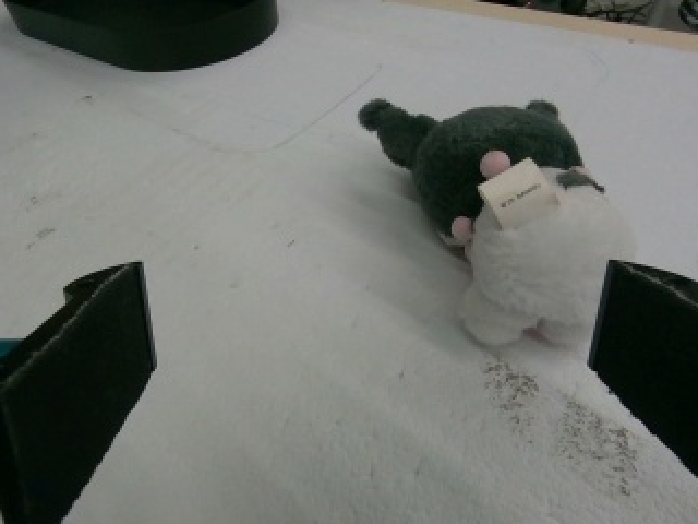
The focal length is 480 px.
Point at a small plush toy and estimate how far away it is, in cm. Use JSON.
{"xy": [513, 219], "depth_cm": 14.1}
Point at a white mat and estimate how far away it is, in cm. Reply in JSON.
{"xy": [219, 271], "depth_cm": 20.6}
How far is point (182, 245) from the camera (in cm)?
22.0
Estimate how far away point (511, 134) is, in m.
0.169
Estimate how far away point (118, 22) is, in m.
0.434
